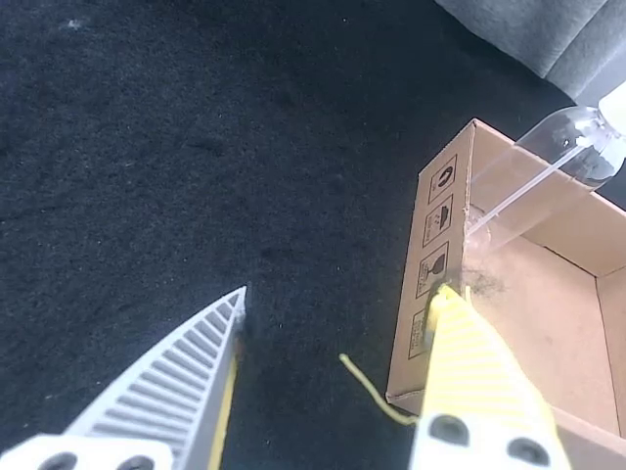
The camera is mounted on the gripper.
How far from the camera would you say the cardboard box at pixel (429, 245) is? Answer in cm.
22.9 centimetres from the camera.
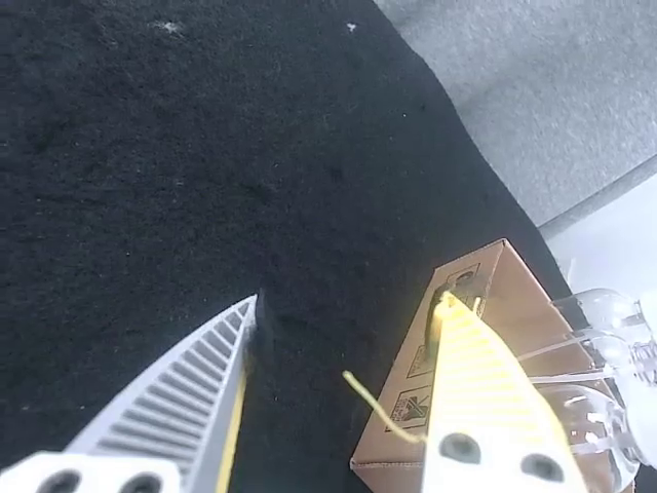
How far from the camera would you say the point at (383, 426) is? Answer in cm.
20.7 centimetres from the camera.
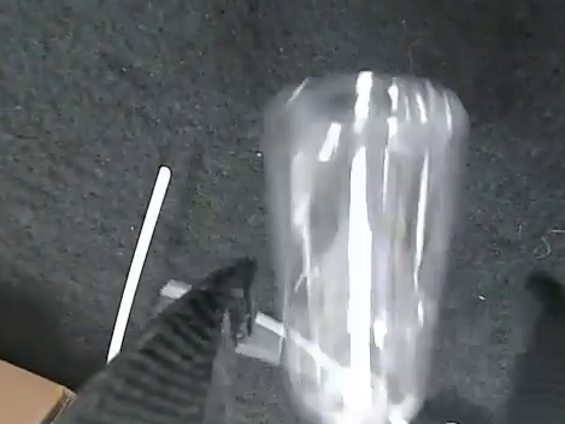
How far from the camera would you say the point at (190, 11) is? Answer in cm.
14.6 centimetres from the camera.
